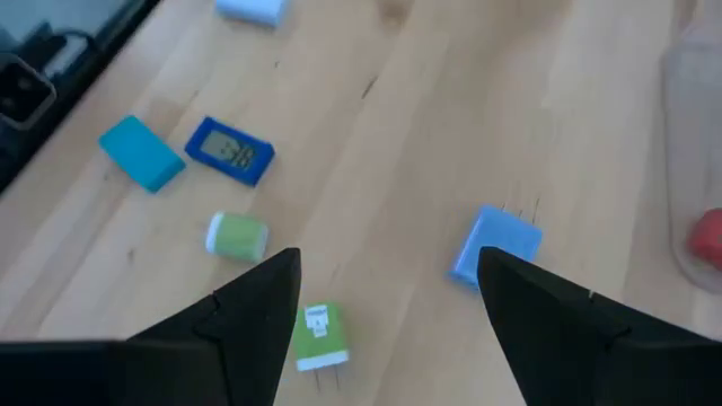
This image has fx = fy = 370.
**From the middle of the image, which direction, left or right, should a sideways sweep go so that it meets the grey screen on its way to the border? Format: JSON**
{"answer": "left"}

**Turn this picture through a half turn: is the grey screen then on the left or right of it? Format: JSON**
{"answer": "right"}

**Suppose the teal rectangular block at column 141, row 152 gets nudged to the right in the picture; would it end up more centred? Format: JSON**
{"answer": "yes"}

